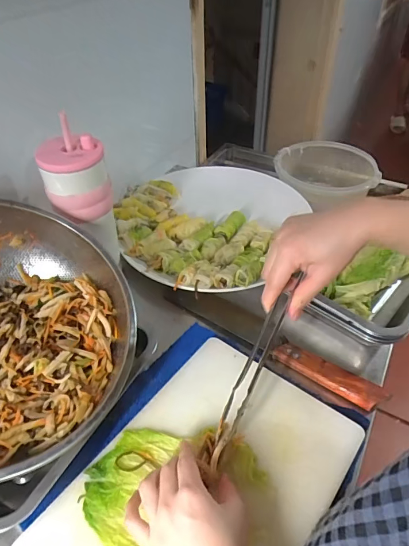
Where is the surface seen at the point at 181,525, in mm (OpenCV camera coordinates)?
(-18, 201, 309)

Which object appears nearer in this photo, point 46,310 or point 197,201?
point 46,310

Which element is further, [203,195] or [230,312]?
[203,195]

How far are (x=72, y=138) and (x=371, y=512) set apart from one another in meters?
0.49

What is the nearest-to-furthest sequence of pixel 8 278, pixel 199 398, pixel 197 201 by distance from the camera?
pixel 199 398, pixel 8 278, pixel 197 201

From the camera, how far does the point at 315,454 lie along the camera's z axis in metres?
0.41

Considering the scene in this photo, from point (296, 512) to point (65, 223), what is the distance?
407 mm

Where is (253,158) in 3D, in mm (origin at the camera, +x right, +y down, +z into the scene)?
(129, -304, 1031)

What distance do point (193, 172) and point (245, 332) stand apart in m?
0.37

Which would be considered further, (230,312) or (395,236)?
(230,312)

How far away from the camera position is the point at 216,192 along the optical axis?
758 millimetres

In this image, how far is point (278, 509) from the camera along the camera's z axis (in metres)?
0.37

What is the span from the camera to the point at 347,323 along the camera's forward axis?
488mm

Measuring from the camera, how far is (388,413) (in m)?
1.33

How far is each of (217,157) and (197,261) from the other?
1.759 ft

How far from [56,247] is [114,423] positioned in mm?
235

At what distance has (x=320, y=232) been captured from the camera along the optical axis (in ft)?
1.21

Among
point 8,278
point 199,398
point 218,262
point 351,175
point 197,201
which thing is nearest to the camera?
point 199,398

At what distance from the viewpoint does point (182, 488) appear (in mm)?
325

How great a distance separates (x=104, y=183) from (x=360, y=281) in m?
0.37

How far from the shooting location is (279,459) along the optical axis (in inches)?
16.16

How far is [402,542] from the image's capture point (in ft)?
0.75

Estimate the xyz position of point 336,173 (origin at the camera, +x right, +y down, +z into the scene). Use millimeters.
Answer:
(315, -238, 929)
